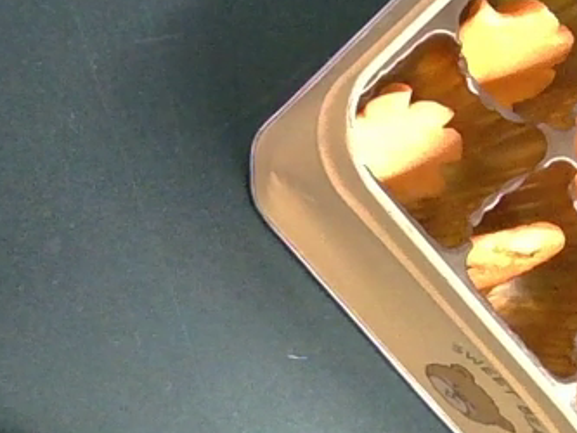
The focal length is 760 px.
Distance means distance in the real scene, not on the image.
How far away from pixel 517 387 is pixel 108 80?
13.2 cm

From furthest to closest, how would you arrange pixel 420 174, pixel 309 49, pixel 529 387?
pixel 309 49 > pixel 420 174 > pixel 529 387

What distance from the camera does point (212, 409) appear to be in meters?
0.21

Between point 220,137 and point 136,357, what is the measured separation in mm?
68

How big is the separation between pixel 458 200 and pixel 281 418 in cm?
7.8

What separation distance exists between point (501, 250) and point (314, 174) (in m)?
0.05

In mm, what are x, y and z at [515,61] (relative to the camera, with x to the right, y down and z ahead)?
(59, -41, 222)

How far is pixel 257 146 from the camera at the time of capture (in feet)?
0.72

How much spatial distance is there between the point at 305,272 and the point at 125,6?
0.09 m

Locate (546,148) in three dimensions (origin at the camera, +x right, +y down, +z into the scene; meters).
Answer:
(0.060, -0.016, 0.199)

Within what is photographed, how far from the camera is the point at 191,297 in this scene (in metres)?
0.21

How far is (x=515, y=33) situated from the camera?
21.8 centimetres

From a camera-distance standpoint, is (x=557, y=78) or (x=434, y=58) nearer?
(x=434, y=58)

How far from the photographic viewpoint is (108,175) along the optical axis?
0.678ft

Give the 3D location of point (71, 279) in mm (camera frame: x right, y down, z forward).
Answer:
(-59, 17, 199)

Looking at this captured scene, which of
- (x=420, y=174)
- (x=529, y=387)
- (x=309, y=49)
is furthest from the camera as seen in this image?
(x=309, y=49)

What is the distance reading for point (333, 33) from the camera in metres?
0.24

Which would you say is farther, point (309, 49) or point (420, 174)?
point (309, 49)

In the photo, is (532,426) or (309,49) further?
(309,49)

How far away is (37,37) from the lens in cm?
20.3

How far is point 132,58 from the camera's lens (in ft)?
0.70

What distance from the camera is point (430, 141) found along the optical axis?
0.696 feet

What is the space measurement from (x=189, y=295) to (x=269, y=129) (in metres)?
0.05
